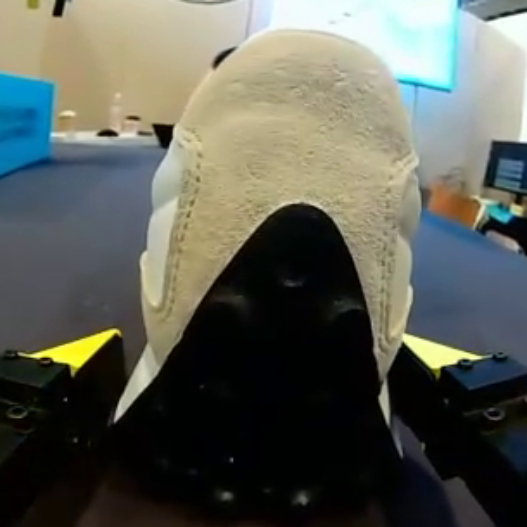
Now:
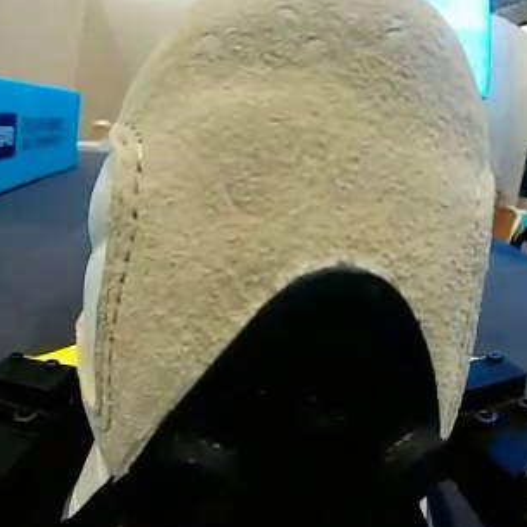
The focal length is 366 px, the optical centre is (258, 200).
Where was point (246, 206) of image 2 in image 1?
moved
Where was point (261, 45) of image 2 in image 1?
moved
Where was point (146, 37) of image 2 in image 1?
[112, 26]
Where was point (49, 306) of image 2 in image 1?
[49, 297]
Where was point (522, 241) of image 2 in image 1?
[487, 229]
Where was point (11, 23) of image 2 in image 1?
out of view
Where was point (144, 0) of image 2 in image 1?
out of view
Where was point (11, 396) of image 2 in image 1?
on the gripper
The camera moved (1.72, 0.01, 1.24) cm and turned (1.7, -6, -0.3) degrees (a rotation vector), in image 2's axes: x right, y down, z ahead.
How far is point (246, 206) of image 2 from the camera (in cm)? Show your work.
In image 1: it moved, so can't triangulate
Depth by eye ≈ 6.0 cm
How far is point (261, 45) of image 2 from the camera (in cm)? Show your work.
In image 1: it moved, so can't triangulate
Depth by eye ≈ 6.2 cm
